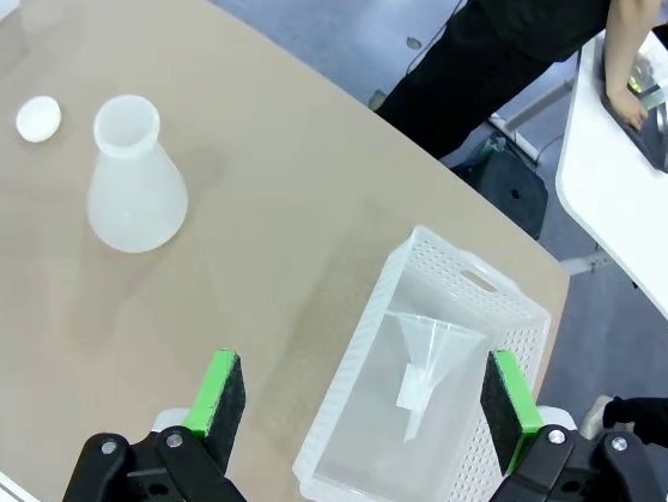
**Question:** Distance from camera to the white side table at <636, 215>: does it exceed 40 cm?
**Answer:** Yes.

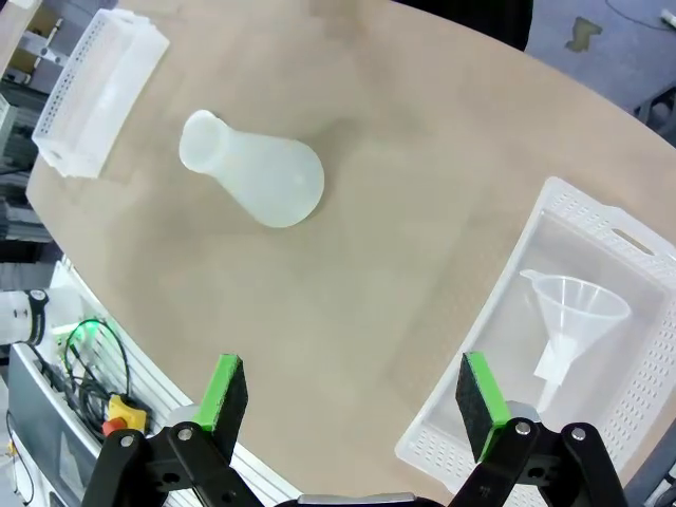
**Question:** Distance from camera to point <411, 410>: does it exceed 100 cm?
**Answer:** No.

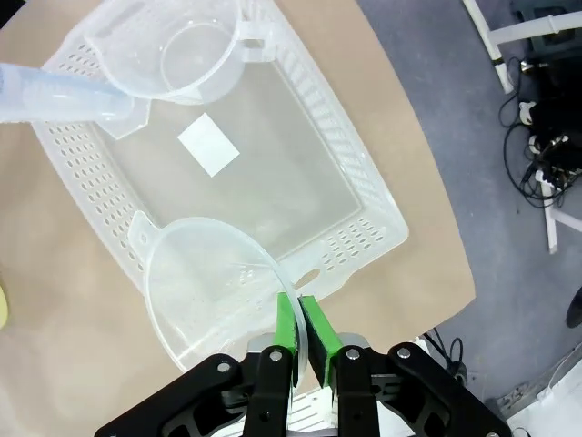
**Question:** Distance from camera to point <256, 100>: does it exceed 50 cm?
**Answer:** No.

